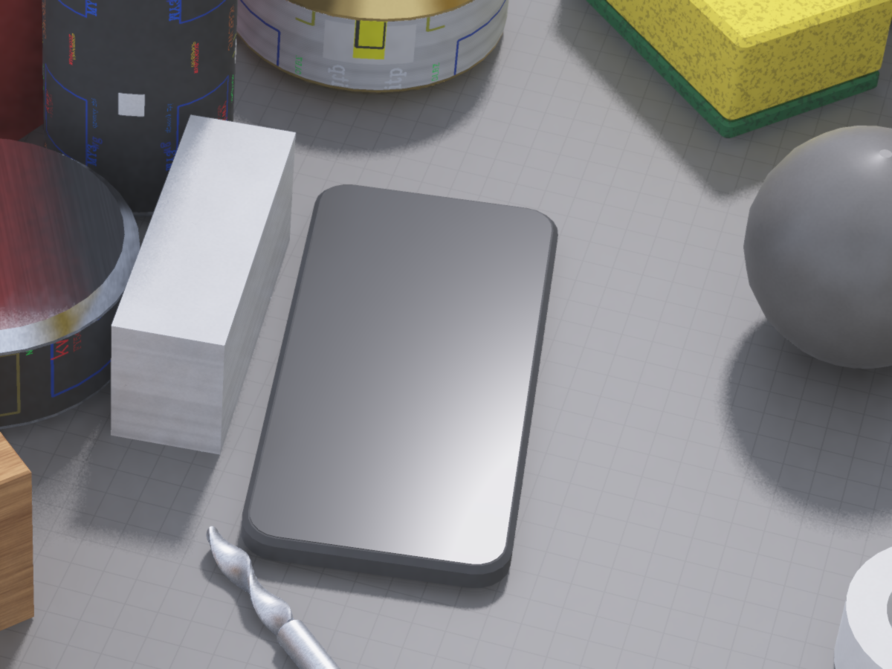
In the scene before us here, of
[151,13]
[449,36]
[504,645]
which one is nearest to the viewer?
[504,645]

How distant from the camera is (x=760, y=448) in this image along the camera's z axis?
2.800 feet

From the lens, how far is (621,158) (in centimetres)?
93.8

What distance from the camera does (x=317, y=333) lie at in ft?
2.826

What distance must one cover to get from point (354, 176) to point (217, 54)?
0.068m

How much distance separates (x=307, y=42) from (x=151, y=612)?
0.212m

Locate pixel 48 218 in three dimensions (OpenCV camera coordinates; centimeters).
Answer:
(-10.4, -3.1, 84.7)

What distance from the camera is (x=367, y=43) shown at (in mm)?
933

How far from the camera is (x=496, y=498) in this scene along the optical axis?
32.33 inches

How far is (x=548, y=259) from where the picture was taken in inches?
35.05

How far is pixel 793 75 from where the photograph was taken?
3.097 feet

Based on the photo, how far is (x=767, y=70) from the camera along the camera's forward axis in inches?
36.84

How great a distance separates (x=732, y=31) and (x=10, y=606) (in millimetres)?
282

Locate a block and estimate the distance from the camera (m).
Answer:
[202,285], 0.826 m

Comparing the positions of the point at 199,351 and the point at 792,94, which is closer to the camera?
the point at 199,351

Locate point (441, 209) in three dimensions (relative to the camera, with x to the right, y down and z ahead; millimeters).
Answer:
(-1, -35, 902)

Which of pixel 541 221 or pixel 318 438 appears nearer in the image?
pixel 318 438

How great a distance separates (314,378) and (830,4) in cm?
20.3
